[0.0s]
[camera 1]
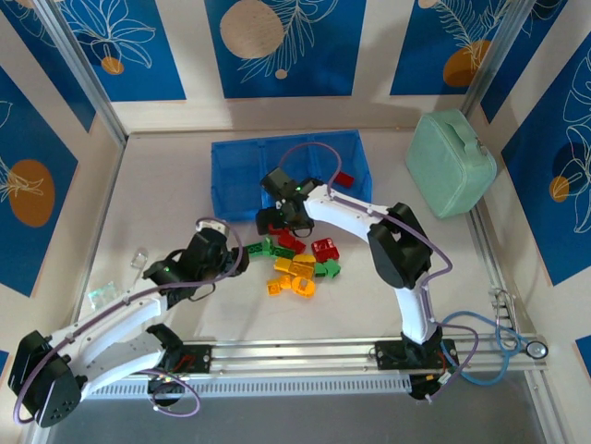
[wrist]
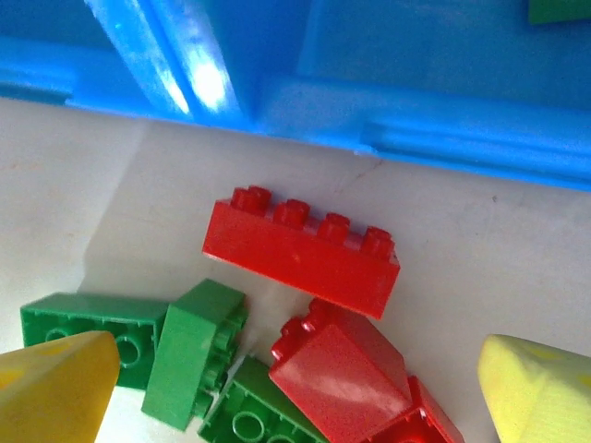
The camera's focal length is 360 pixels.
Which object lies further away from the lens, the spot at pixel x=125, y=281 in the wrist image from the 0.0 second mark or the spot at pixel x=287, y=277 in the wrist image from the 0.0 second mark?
the spot at pixel x=125, y=281 in the wrist image from the 0.0 second mark
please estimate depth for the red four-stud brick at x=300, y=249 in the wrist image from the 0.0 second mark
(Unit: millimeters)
117 millimetres
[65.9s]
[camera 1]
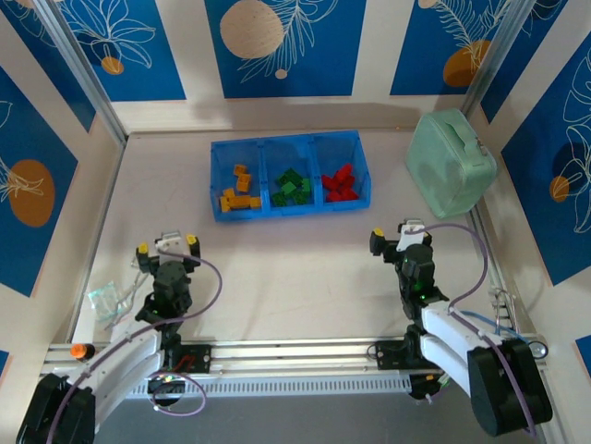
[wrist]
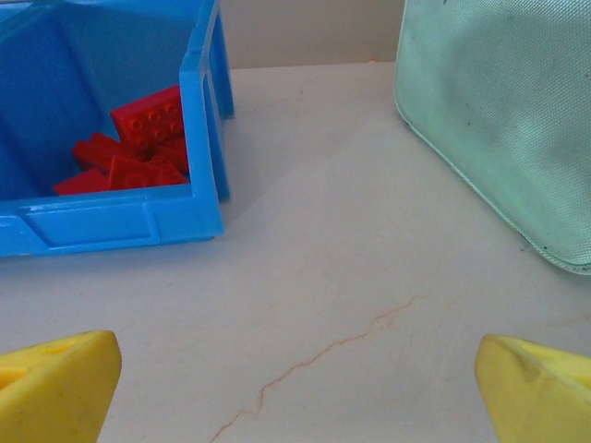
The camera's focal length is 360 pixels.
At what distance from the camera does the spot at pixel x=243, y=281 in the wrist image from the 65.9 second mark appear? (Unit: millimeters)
230 millimetres
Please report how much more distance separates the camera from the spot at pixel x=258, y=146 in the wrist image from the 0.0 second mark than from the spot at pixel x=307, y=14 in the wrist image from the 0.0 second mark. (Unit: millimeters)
22 millimetres
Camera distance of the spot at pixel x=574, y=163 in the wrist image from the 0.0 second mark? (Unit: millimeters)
79 millimetres
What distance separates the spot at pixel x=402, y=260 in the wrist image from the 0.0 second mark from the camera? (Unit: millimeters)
142 millimetres
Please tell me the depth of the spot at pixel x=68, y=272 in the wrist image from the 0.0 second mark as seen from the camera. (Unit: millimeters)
173 millimetres
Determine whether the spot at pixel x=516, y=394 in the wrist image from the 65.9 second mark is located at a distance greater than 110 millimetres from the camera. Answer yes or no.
no
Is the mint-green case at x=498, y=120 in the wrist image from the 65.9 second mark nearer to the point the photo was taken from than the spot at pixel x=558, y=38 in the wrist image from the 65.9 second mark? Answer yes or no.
no
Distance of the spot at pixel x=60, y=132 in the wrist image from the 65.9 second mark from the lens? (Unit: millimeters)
296 millimetres
